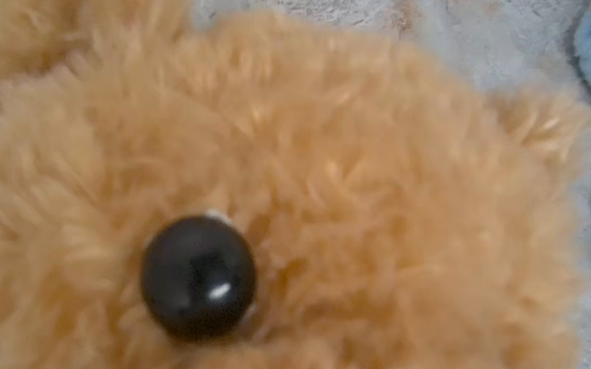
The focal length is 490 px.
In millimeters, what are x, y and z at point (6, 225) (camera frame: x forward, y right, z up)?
(68, -43, -6)

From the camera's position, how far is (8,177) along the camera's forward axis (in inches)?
2.77

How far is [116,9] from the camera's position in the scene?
0.272 feet

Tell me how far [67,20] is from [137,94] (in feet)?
0.077

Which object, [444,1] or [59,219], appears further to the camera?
[444,1]

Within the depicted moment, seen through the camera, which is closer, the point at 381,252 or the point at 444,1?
the point at 381,252

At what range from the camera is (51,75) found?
7.9 centimetres

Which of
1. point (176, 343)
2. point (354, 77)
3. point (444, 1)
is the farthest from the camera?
point (444, 1)

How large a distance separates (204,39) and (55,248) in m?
0.039

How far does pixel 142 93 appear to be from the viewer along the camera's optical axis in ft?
0.240

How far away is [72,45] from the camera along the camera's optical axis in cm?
8.2

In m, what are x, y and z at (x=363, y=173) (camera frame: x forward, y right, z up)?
(0.071, 0.009, 0.001)

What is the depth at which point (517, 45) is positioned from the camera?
20.4 cm

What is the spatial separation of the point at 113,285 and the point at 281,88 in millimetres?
37

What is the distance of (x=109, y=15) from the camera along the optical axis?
8.2 cm

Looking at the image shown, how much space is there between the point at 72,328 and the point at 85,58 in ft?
0.135

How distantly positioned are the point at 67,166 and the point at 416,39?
15.3cm

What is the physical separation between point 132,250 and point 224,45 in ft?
0.114

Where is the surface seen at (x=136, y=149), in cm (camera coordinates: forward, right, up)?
(6.9, -2.3, 0.4)

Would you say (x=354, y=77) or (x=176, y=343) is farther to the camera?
(x=354, y=77)

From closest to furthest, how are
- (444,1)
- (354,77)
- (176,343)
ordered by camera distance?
(176,343), (354,77), (444,1)

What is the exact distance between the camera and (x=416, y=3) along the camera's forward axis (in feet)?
0.648

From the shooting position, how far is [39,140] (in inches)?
2.79
